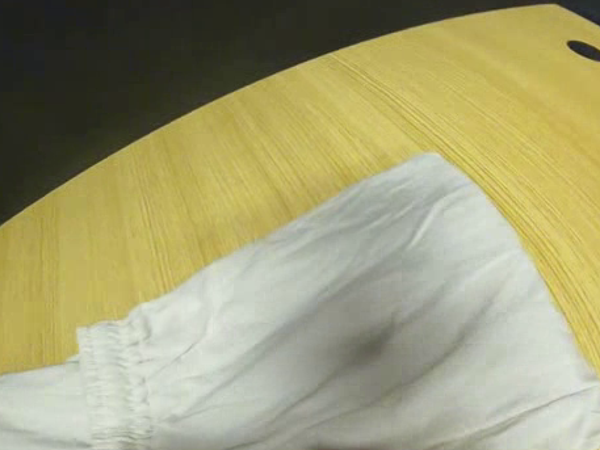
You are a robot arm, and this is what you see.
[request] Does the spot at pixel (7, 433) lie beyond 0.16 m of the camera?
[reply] yes
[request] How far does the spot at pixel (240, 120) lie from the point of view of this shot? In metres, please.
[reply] about 0.455 m
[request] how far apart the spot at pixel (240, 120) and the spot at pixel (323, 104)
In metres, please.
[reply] about 0.094 m
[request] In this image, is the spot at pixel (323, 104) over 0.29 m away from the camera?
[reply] yes
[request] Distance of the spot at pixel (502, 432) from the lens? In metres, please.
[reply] about 0.163 m
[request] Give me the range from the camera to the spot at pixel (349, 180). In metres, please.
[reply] about 0.356 m
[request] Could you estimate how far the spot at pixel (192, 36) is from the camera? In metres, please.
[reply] about 0.398 m
